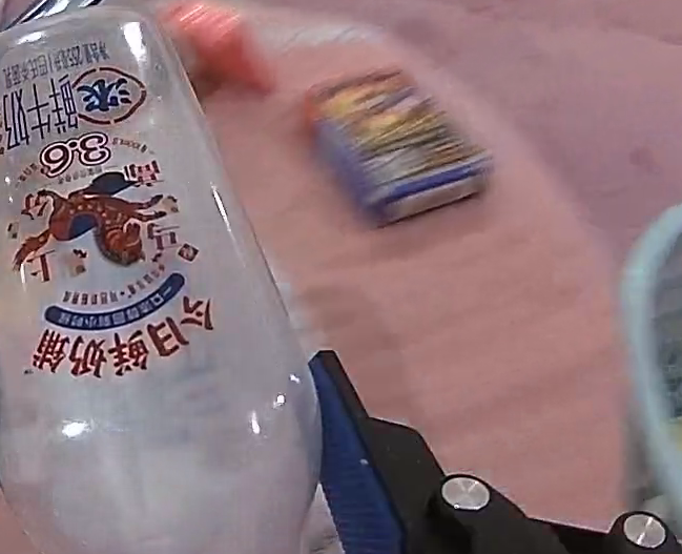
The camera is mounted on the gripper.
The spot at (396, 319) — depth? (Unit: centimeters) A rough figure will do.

25 cm.

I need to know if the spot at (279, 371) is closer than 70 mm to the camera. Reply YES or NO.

NO

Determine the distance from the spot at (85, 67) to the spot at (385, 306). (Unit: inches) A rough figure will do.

I get 6 in.

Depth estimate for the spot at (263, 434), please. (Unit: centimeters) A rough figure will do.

It's roughly 10 cm from the lens.

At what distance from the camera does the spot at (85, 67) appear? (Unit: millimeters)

Around 127 mm.

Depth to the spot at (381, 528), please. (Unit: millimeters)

84 mm, roughly.

